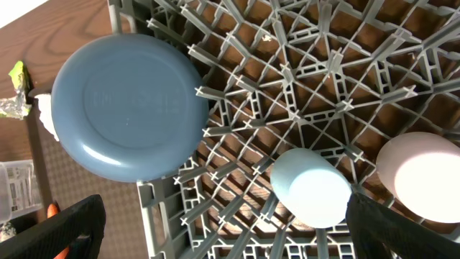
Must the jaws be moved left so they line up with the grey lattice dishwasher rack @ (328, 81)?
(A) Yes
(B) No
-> (B) No
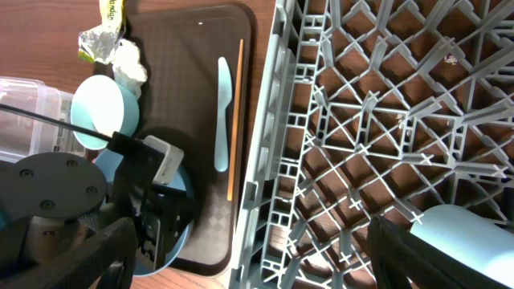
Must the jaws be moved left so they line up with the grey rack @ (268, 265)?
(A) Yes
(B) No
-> (B) No
